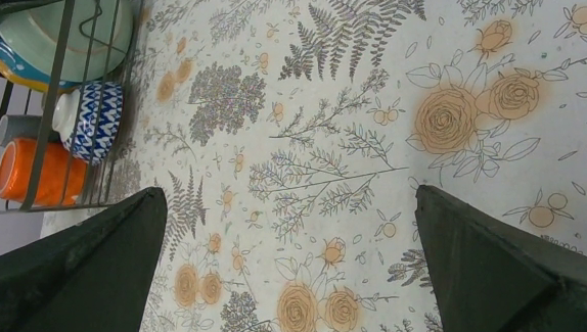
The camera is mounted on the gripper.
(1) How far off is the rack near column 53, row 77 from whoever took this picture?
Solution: approx. 48.9 cm
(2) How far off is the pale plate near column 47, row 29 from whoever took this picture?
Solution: approx. 51.0 cm
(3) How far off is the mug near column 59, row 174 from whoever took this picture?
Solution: approx. 57.5 cm
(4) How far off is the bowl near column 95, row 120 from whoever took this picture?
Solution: approx. 53.2 cm
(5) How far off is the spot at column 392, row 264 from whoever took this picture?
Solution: approx. 27.9 cm
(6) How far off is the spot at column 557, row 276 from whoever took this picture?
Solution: approx. 7.3 cm
